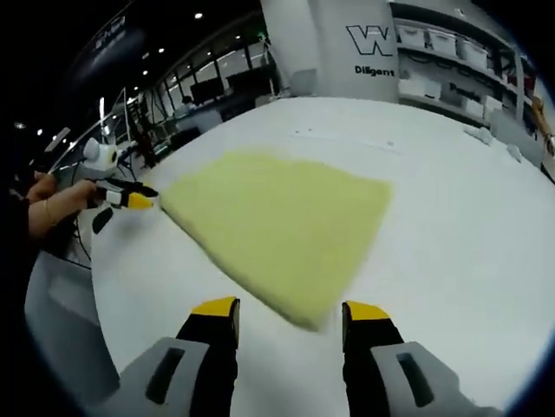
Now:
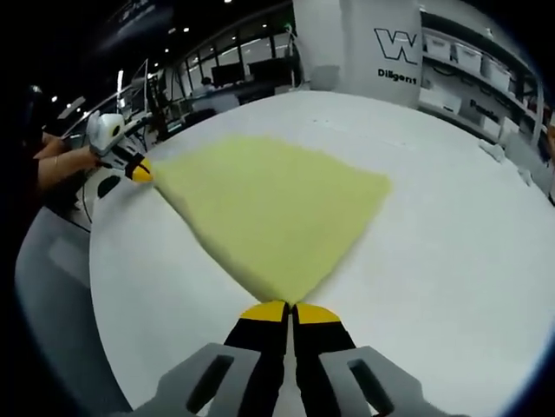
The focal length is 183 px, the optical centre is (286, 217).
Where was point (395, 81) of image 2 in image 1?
[373, 76]
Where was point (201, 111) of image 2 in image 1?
[185, 131]
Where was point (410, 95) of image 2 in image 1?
[390, 89]
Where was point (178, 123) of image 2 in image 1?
[164, 145]
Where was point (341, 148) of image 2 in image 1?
[333, 157]
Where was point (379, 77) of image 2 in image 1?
[357, 75]
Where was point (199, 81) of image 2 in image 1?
[179, 100]
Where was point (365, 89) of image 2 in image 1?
[345, 89]
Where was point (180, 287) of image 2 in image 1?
hidden
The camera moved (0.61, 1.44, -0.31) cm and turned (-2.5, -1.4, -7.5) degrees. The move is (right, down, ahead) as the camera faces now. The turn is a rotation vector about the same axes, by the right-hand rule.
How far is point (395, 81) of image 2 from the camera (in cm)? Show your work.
Same point in image 1: (373, 76)
Lens distortion: too large to triangulate
Depth ≈ 152.2 cm
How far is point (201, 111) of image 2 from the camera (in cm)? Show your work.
Same point in image 1: (185, 131)
Lens distortion: too large to triangulate
Depth ≈ 209.1 cm
